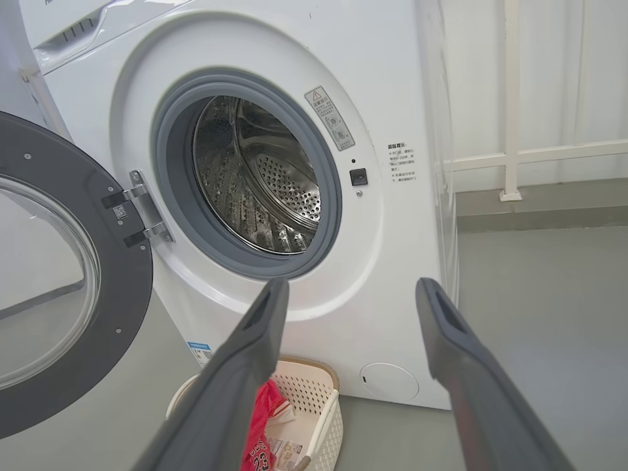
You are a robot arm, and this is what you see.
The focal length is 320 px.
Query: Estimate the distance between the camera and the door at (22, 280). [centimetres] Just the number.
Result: 44.9
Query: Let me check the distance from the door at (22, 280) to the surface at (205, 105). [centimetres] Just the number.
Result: 35.6
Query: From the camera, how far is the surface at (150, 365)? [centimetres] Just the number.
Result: 88.5
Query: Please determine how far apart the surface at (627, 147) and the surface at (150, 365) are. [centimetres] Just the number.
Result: 148.9
